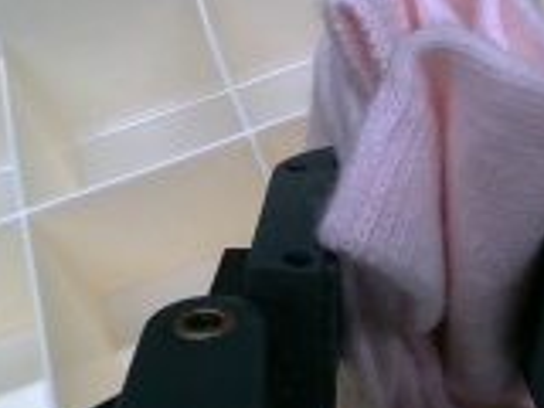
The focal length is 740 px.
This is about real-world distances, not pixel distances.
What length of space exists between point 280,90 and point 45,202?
84mm

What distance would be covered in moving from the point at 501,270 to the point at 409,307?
0.012m

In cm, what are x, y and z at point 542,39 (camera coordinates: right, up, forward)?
(3.2, 2.0, 8.5)

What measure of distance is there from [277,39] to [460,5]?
0.510 feet

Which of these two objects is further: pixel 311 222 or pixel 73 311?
pixel 73 311

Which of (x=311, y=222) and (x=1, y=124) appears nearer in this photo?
(x=311, y=222)

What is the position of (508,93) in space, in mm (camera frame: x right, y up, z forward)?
(26, 12, 79)

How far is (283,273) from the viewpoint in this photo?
0.265 feet

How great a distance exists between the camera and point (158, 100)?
0.817 ft

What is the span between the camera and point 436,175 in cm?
8.6

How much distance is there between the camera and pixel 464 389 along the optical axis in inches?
3.79

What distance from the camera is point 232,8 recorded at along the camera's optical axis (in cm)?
23.0

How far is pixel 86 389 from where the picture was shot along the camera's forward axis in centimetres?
17.8

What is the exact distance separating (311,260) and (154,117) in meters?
0.177

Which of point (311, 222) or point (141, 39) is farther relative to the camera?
point (141, 39)

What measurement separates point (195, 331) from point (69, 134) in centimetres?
18.6

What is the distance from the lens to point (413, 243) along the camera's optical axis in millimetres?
86

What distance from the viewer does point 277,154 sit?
188 millimetres

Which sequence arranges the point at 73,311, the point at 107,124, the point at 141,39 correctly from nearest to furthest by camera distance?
1. the point at 73,311
2. the point at 141,39
3. the point at 107,124

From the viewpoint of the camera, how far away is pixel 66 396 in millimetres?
164

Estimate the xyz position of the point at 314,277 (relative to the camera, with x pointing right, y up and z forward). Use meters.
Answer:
(0.005, -0.008, 0.080)

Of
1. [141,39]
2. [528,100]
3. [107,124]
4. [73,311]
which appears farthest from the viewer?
[107,124]
